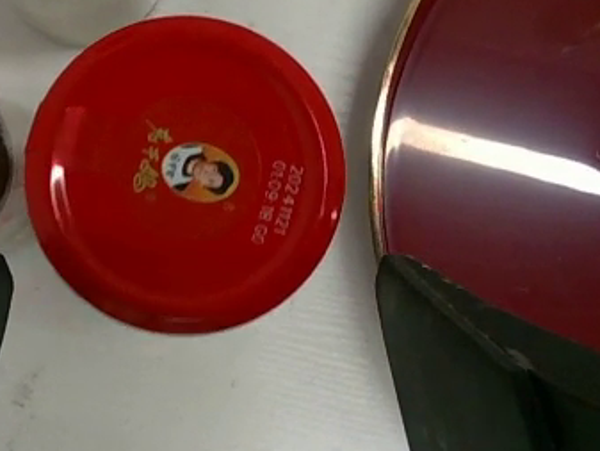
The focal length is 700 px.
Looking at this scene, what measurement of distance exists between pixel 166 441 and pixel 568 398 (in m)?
0.22

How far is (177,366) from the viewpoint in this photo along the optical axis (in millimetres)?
270

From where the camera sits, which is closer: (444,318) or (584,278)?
(444,318)

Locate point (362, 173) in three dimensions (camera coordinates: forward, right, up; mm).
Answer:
(280, 24, 21)

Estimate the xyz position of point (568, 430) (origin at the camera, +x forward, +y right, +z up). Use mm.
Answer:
(75, 27, -21)

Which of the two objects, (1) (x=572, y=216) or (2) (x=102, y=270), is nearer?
(2) (x=102, y=270)

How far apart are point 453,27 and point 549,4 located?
0.04 metres

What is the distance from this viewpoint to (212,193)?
139 mm

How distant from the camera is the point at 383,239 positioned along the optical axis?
25.9cm

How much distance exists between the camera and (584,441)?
72 mm

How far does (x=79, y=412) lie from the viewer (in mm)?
266

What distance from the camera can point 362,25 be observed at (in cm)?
27.9

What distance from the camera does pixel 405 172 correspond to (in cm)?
27.9

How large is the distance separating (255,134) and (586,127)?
19.3 centimetres

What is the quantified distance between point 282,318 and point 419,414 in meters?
0.15

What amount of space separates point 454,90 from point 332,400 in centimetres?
13.1

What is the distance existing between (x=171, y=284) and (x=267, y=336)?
0.14 metres

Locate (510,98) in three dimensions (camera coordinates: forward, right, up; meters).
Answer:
(0.285, 0.082, 0.050)

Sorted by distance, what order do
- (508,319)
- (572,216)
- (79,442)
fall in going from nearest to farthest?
(508,319)
(79,442)
(572,216)

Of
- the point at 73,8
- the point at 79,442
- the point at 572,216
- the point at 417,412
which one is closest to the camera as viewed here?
the point at 417,412

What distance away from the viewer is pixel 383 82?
25.3 cm

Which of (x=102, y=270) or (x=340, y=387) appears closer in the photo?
(x=102, y=270)

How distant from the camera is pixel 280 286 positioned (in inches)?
5.55
